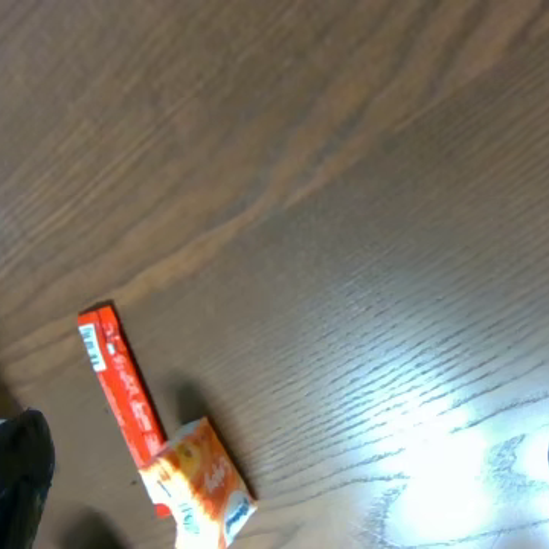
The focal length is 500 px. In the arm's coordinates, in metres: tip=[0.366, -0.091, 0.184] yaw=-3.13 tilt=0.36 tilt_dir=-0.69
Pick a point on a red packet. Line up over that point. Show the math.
Red packet: at (112, 359)
Spot straight below the gripper: (391, 269)
Offset right in the image ≈ -0.184 m
Offset up in the image ≈ -0.072 m
Image right, in the arm's axes = (cos(yaw), sin(yaw)) = (cos(-3.13), sin(-3.13)) = (-1.000, -0.012)
Image up, in the arm's axes = (-sin(yaw), cos(yaw)) = (0.012, -1.000)
Move = offset right × image right + offset up × image up = -0.184 × (-1.000, -0.012) + (-0.072) × (0.012, -1.000) = (0.183, 0.074) m
Target = tip + move = (0.366, -0.091) + (0.183, 0.074) = (0.549, -0.017) m
Length of the move = √(0.183² + 0.074²) = 0.197 m
Lined up already (within 0.02 m)? 0.197 ≥ 0.02, so no
